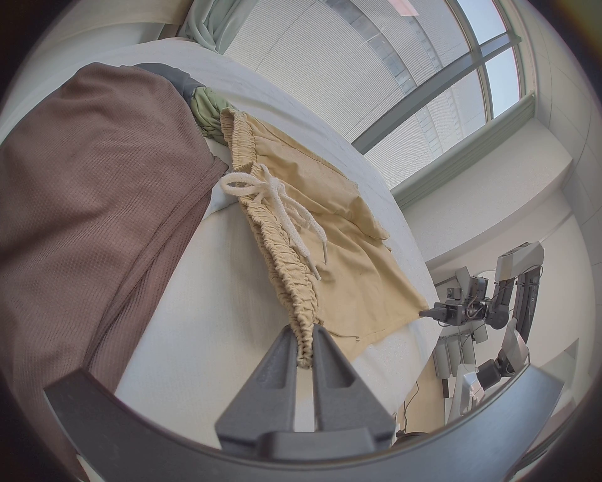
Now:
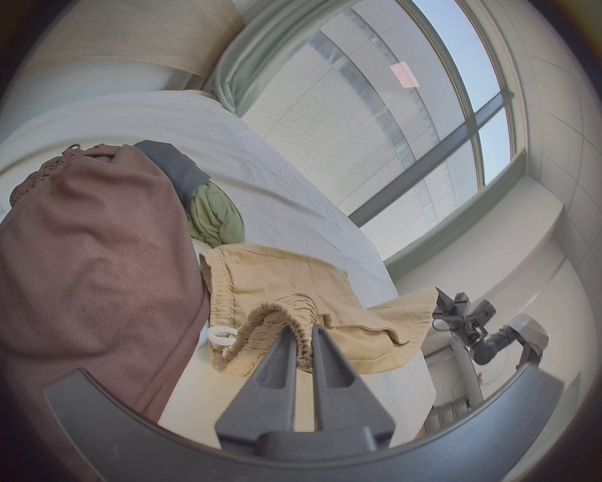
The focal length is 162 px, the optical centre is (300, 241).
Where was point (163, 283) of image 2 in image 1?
[171, 144]
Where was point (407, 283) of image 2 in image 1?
[414, 214]
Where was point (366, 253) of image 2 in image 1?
[371, 177]
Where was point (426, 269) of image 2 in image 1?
[432, 200]
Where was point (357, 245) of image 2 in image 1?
[361, 168]
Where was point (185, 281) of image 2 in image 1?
[194, 146]
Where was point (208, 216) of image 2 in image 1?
[209, 110]
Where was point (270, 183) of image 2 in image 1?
[264, 101]
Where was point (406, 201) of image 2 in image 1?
[409, 127]
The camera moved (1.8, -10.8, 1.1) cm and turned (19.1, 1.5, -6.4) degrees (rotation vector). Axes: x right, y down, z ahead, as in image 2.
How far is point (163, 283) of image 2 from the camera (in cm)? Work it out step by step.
Match in image 1: (171, 144)
Lens distortion: too large to triangulate
Estimated depth ≈ 13.0 cm
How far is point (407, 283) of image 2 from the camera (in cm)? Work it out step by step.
Match in image 1: (414, 214)
Lens distortion: too large to triangulate
Estimated depth ≈ 180.6 cm
